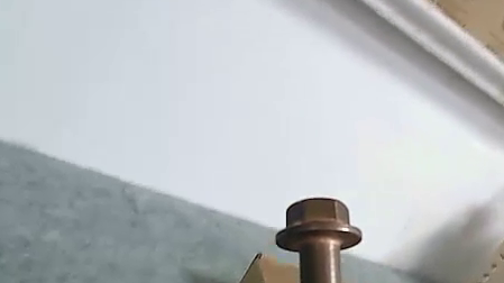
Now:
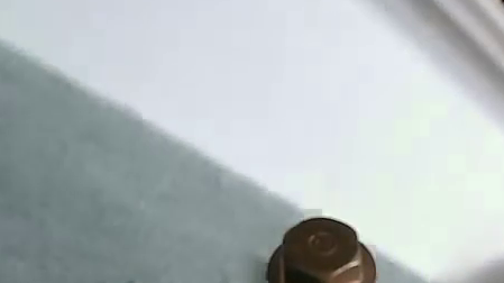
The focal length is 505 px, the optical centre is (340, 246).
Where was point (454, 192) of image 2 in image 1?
[382, 167]
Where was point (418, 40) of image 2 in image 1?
[312, 17]
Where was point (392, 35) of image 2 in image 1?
[284, 15]
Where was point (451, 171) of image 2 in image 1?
[375, 145]
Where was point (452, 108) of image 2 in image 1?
[362, 81]
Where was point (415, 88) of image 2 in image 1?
[320, 66]
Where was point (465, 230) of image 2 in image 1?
[402, 204]
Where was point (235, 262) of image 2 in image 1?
[166, 278]
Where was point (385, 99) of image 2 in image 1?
[292, 83]
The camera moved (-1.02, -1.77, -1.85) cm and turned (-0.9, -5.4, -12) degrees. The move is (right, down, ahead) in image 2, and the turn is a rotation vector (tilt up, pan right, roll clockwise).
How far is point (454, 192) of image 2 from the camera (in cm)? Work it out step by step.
Same point in image 1: (382, 167)
Lens distortion: small
Without the rotation = (382, 167) rotated by (0.9, 5.4, 12) degrees = (447, 173)
Shift in y = 173 - 192 = -19 px
Pixels from centre = 173 - 246 = -73 px
Depth = (focal length * move down - pixels from centre * move ahead) / shift = (505 * (-1.77) - (-73) * (-1.85)) / (-19) = (-893.85 - 135.05) / (-19) = -1028.9 / (-19) = 54.2 cm
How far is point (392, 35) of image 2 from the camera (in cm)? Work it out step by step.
Same point in image 1: (284, 15)
Lens distortion: small
Without the rotation = (284, 15) rotated by (0.9, 5.4, 12) degrees = (382, 4)
Shift in y = 4 - 35 = -31 px
Pixels from centre = 4 - 246 = -242 px
Depth = (focal length * move down - pixels from centre * move ahead) / shift = (505 * (-1.77) - (-242) * (-1.85)) / (-31) = (-893.85 - 447.7) / (-31) = -1341.55 / (-31) = 43.3 cm
